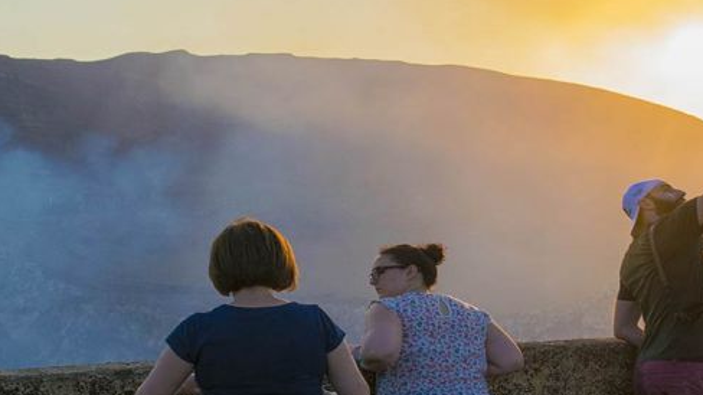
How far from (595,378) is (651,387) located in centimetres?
42

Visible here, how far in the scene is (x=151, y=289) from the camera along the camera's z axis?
2842cm

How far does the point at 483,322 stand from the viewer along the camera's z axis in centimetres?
353

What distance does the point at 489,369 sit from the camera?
3.55 m

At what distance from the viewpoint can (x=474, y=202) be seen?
1587 inches

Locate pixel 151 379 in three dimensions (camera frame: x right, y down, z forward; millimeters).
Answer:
(-513, 469, 2788)

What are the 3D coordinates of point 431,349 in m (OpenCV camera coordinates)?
(0.25, 0.47, 3.40)

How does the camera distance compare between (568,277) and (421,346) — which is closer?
(421,346)

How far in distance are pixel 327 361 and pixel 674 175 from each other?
4728 cm

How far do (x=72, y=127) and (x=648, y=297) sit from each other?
34.9 m

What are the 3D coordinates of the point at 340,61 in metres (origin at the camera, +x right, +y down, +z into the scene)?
(-0.52, -6.36, 51.04)

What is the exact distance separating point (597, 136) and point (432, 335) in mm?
46139

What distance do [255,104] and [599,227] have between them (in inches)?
569

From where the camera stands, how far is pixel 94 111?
39.4 metres

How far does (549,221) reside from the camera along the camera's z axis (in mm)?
39739

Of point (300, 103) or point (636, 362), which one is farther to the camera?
point (300, 103)

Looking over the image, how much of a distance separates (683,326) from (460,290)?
1125 inches

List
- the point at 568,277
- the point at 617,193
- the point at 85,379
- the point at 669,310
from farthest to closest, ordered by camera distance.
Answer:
the point at 617,193, the point at 568,277, the point at 669,310, the point at 85,379

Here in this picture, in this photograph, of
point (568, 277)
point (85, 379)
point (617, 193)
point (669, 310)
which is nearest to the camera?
point (85, 379)

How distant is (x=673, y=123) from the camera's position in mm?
51888

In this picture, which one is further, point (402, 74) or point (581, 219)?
point (402, 74)

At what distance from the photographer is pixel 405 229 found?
36988 millimetres

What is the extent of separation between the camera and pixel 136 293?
28268mm
